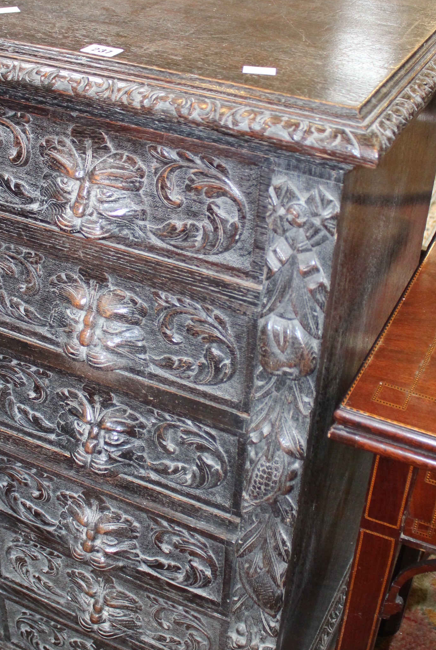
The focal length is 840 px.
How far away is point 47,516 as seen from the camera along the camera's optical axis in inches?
53.8

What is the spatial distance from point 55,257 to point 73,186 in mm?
121

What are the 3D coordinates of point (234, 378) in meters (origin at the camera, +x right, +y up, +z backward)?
(0.02, -0.07, -1.07)

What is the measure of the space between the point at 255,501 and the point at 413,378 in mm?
262

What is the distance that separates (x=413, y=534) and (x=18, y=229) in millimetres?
654

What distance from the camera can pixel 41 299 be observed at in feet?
3.78

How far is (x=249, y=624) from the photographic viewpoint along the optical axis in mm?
1258

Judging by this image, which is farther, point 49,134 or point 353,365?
point 353,365

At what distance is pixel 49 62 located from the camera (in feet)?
3.06

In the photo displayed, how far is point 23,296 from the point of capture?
3.82 ft

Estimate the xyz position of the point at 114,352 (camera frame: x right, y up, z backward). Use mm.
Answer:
(-140, -38, -1129)

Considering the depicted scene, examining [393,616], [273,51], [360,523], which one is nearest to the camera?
[273,51]

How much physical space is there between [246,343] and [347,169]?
273 millimetres

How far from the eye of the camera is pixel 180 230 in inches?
38.8

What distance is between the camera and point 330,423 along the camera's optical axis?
3.89 ft

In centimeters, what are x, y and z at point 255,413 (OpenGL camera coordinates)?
(5, -11, -108)

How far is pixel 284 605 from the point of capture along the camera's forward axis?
4.06ft

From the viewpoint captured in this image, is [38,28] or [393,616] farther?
[393,616]

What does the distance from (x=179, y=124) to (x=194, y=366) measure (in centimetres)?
33

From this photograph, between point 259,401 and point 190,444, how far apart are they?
5.6 inches

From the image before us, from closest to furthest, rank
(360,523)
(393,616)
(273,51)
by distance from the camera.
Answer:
1. (273,51)
2. (360,523)
3. (393,616)

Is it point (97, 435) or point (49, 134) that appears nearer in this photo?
point (49, 134)

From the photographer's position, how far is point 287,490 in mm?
1096
